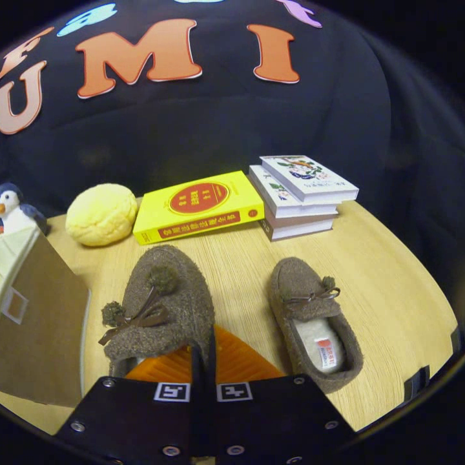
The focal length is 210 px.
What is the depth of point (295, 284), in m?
0.25
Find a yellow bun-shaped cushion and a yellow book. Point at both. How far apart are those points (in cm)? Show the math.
Yellow bun-shaped cushion: at (102, 214), depth ≈ 38.3 cm
Yellow book: at (199, 206), depth ≈ 43.0 cm
Gap across the image ≈ 19.2 cm
Depth gap = 43.0 - 38.3 = 4.7 cm
Distance = sqrt(gap across the image^2 + depth gap^2) = sqrt(19.2^2 + 4.7^2) = 19.8 cm
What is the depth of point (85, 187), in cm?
62.1
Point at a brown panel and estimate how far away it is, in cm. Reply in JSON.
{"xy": [47, 329], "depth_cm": 18.2}
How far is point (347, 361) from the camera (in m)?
0.15
